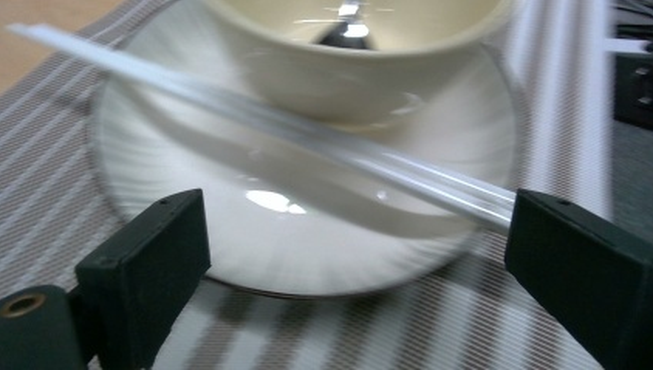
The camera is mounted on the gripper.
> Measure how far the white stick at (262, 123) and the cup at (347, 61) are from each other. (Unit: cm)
approximately 4.9 cm
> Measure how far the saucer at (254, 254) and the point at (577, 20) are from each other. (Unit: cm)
approximately 26.7 cm
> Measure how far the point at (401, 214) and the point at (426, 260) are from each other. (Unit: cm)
approximately 3.1 cm
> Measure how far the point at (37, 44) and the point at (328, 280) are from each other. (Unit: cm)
approximately 22.2 cm
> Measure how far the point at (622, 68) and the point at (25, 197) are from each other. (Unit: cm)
approximately 159.0 cm
